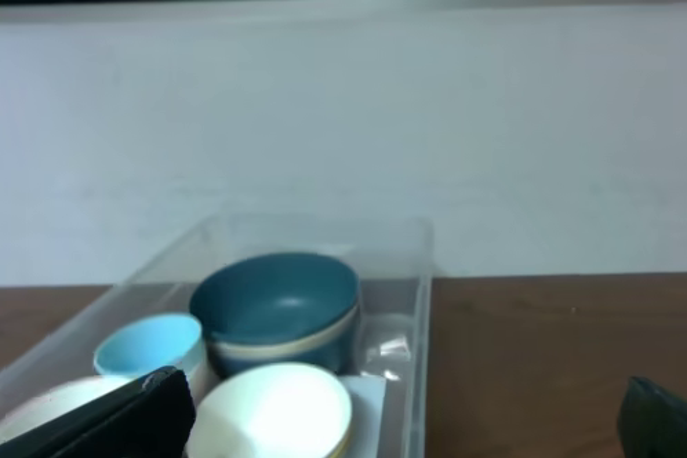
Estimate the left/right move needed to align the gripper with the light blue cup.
20.0 cm to the left
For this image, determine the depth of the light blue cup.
36.9 cm
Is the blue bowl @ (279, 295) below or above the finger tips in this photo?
above
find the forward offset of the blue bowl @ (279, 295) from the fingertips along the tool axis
37.2 cm
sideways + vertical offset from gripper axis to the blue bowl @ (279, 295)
14.0 cm to the left and 19.4 cm down
